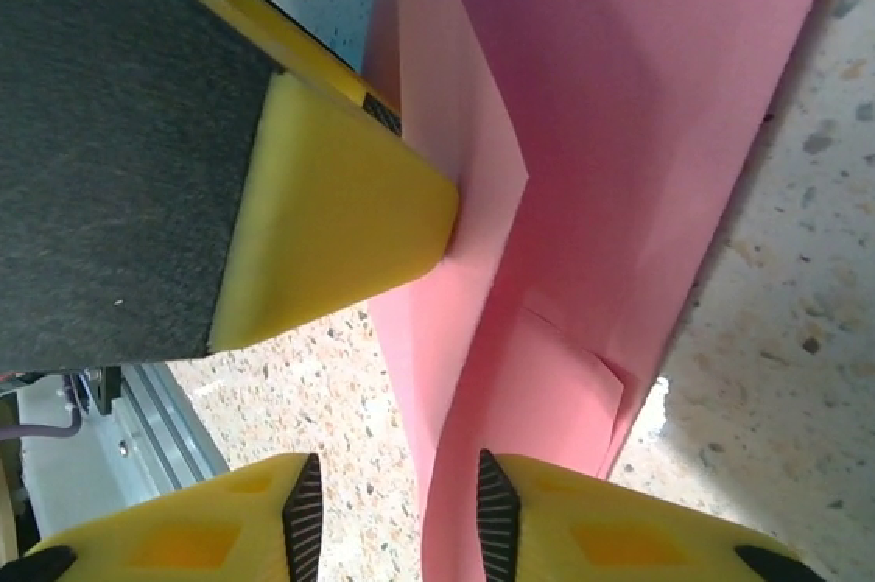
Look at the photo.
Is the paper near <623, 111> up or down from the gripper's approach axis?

Up

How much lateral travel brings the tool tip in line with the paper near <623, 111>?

Right 3.6 cm

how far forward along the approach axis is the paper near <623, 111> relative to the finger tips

3.1 cm

